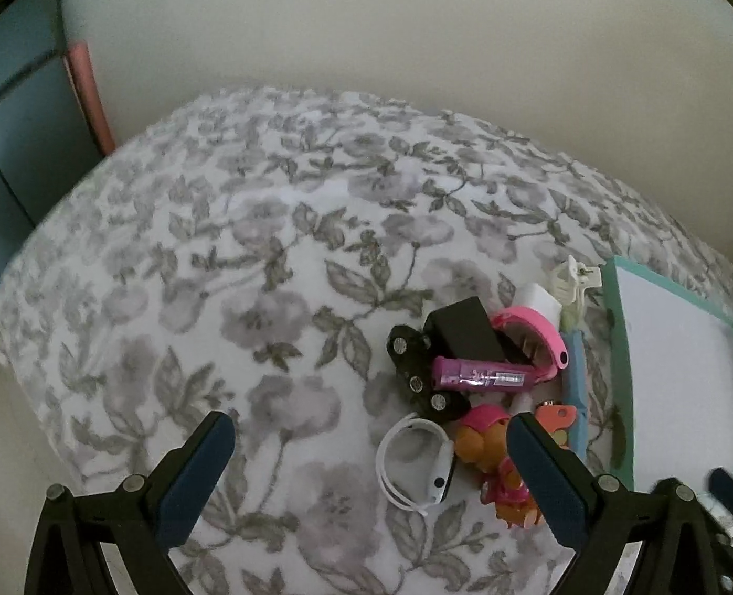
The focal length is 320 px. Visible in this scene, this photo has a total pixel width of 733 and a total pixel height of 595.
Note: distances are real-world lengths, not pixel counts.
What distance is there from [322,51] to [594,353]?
677 millimetres

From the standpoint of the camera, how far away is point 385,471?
0.610ft

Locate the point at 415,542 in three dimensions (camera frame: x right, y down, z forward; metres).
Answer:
(0.031, 0.152, 0.157)

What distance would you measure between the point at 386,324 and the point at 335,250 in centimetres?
8.8

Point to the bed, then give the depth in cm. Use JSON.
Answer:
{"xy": [265, 303], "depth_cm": 25.8}

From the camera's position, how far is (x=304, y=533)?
0.524 ft

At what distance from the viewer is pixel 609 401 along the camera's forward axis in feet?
0.682

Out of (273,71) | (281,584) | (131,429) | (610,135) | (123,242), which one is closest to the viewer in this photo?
(281,584)

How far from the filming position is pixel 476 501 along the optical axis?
0.565 feet

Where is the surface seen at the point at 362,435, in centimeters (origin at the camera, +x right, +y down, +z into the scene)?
(-0.3, 9.1, 19.9)

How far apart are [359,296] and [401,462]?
13.3 cm

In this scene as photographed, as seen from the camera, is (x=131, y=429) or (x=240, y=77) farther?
(x=240, y=77)

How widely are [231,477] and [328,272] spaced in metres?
0.181

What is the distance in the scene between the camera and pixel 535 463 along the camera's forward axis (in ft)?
0.262

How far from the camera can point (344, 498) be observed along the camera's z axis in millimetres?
175

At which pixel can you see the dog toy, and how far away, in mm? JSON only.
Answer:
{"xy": [496, 461], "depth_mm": 150}

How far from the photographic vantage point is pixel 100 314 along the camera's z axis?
251 mm

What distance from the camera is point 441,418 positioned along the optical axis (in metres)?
0.184

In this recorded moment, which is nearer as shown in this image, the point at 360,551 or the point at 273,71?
the point at 360,551
